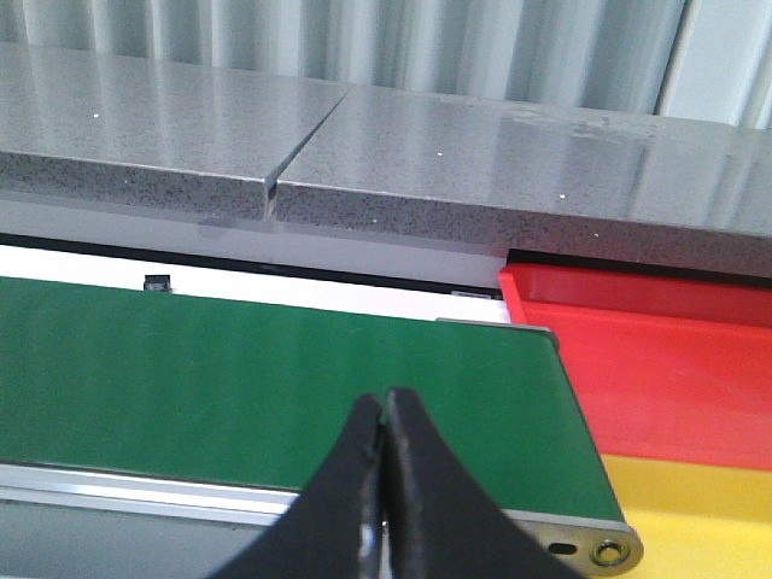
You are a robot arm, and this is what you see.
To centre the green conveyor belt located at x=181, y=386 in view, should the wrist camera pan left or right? Left.
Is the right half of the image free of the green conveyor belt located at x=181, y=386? Yes.
